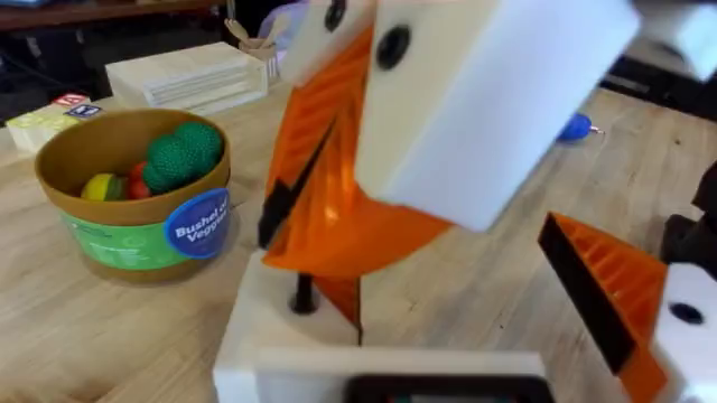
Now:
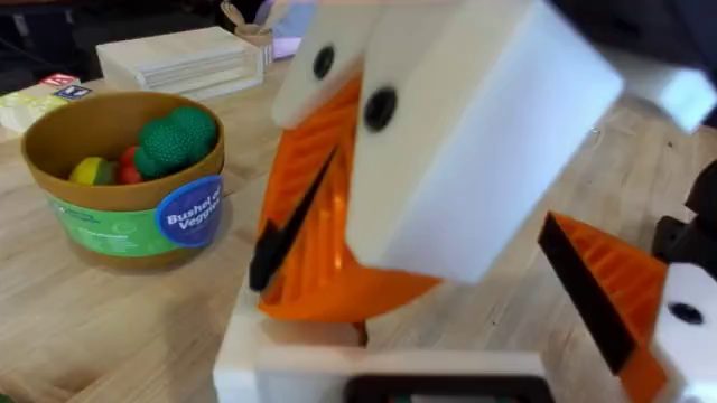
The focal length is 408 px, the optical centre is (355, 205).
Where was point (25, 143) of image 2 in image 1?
[38, 162]
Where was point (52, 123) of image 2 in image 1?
[64, 142]
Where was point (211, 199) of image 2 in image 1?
[218, 211]
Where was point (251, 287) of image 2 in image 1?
moved
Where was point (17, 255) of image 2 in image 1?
[32, 271]
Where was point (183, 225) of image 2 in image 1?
[191, 237]
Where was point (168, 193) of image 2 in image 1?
[176, 206]
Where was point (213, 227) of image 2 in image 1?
[221, 239]
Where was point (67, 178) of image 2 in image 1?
[79, 195]
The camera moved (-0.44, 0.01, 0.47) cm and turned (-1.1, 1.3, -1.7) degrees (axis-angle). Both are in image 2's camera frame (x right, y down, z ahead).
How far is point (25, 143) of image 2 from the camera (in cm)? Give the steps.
In image 1: (38, 162)
Lens distortion: small
Corrected for the turn = (38, 162) rotated by (1.1, -1.3, 1.7) degrees = (24, 143)
Parallax in x = 24 - 25 = -1 px, too small to triangulate
Estimated depth ~ 29.3 cm
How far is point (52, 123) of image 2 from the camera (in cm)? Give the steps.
In image 1: (64, 142)
Lens distortion: small
Corrected for the turn = (64, 142) rotated by (1.1, -1.3, 1.7) degrees = (51, 124)
Parallax in x = 51 - 52 = -1 px, too small to triangulate
Estimated depth ~ 32.7 cm
